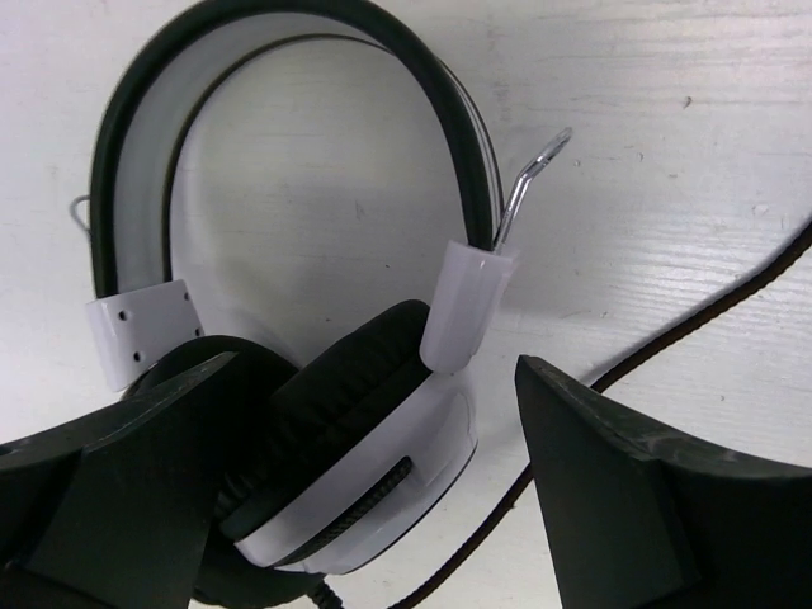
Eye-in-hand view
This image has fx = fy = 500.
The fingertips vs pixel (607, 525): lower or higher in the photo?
Higher.

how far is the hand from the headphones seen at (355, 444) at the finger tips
0.030 m.

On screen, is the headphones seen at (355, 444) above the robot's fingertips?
No.

